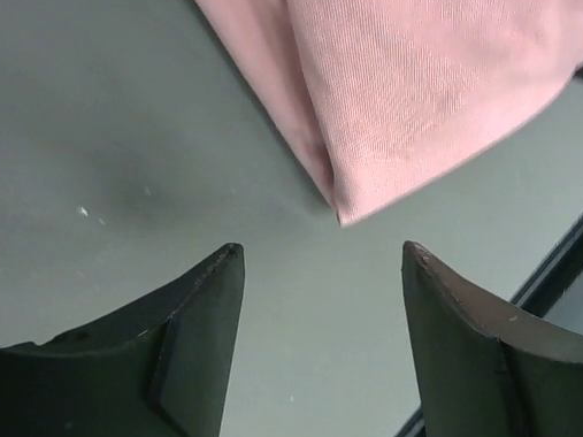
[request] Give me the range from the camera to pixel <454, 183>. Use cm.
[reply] 20.9 centimetres
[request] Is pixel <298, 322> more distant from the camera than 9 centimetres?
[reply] yes
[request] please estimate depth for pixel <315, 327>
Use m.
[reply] 0.215 metres
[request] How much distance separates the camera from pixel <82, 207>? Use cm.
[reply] 15.2 centimetres
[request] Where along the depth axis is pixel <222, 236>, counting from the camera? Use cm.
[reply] 17.6 centimetres
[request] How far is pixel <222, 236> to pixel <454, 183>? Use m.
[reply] 0.112 metres
